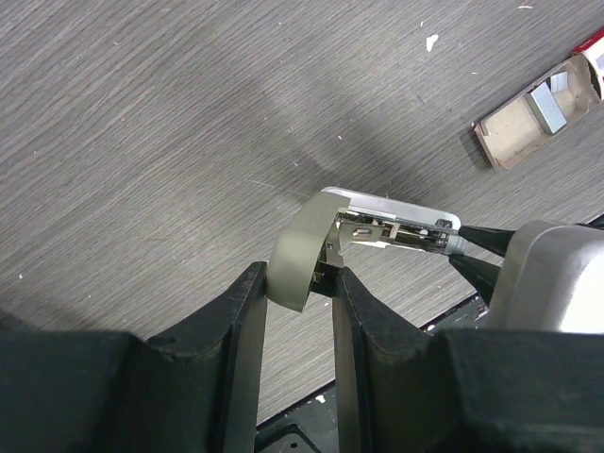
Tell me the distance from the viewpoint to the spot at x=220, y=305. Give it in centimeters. roughly 9.7 cm
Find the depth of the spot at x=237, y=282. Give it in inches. roughly 4.6 in
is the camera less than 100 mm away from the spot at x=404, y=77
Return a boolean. false
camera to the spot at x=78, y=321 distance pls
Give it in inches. roughly 10.6 in
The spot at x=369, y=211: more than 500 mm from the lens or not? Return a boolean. false
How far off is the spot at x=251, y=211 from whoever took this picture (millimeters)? roughly 258 mm
